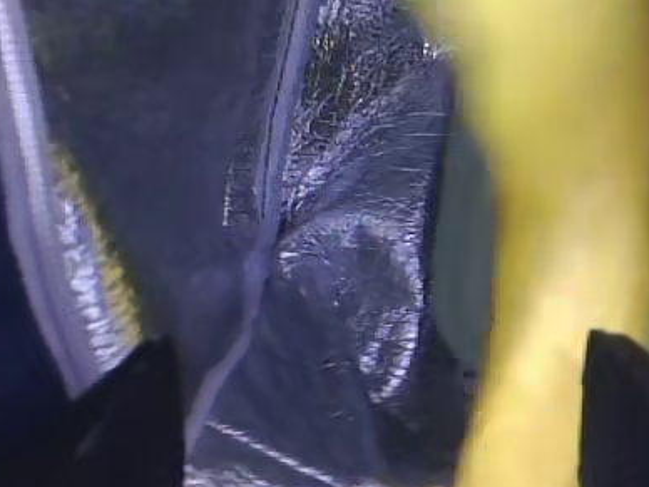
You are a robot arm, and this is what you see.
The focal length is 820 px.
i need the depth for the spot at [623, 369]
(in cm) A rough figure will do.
10
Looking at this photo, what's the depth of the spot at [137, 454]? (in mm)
103
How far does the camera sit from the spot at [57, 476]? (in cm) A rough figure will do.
8
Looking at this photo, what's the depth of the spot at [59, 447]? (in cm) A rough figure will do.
9
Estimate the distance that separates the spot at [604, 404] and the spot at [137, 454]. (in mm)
60
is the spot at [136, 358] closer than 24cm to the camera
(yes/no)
yes
